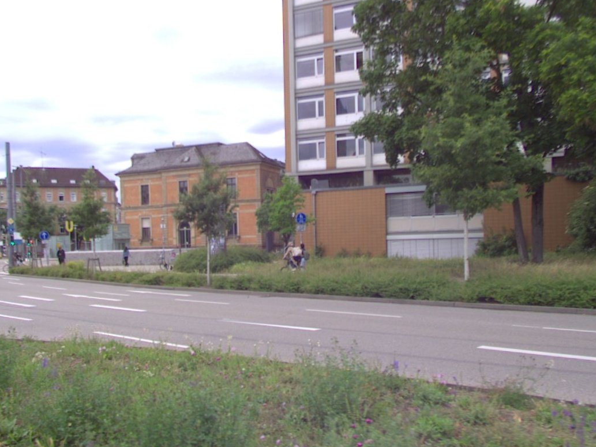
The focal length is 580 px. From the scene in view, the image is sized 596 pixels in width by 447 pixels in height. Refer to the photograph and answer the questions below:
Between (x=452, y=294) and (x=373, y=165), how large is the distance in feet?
113

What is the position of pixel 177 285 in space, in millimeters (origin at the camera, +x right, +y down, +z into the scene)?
(-5323, 2662, 24899)

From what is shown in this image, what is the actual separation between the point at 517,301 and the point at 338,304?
205 inches

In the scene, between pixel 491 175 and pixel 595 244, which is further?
pixel 595 244

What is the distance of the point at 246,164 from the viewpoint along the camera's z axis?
66691mm

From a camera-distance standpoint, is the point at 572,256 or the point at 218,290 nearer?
the point at 218,290

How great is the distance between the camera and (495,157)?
596 inches

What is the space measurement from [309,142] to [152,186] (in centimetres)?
2747

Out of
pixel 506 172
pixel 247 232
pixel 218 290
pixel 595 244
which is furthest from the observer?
pixel 247 232

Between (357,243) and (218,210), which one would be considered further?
(357,243)

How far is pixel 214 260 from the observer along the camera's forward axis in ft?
109

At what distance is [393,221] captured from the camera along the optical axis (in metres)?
36.9

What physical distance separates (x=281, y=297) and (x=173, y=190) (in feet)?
171

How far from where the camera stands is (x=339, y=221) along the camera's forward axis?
125 ft

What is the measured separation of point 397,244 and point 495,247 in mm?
6104

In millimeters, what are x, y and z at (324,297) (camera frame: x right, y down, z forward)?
(851, 2389, 18897)

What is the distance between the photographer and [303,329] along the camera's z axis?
38.5 feet

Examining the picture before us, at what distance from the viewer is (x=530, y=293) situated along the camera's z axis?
14629 millimetres

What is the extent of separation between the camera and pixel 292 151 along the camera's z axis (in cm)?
5208

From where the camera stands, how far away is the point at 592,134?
19120 millimetres

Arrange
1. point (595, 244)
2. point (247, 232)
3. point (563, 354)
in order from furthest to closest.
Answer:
point (247, 232)
point (595, 244)
point (563, 354)

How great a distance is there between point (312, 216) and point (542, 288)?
20562 millimetres

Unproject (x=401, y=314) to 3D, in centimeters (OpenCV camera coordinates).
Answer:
(263, 226, 1487)
